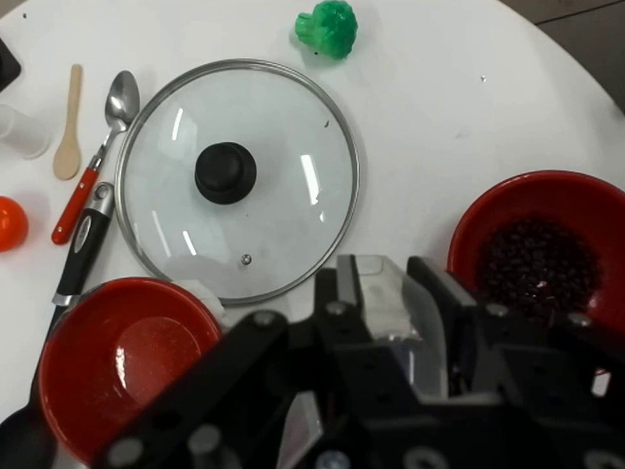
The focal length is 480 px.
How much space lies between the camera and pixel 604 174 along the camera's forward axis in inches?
17.46

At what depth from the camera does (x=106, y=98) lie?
0.515m

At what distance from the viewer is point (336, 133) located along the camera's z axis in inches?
18.65

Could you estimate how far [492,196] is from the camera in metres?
0.385

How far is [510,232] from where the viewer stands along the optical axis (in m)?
0.410

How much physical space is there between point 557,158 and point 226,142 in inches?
12.06

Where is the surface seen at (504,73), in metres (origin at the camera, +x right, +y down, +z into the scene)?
(0.183, -0.154, 0.465)

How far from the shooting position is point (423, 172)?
0.462m

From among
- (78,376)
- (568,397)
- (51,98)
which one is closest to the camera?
(568,397)

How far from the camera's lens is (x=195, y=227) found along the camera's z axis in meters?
0.479

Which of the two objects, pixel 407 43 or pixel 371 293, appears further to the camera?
pixel 407 43

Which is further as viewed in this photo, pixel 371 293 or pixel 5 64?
pixel 5 64

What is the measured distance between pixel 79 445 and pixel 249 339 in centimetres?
37.8

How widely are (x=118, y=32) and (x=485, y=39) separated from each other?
15.24 inches

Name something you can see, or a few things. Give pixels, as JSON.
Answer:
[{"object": "glass lid", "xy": [288, 215]}]

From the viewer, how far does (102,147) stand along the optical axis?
0.503m

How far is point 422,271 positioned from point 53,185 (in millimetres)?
472

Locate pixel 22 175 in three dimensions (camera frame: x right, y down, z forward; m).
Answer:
(-0.321, -0.065, 0.516)
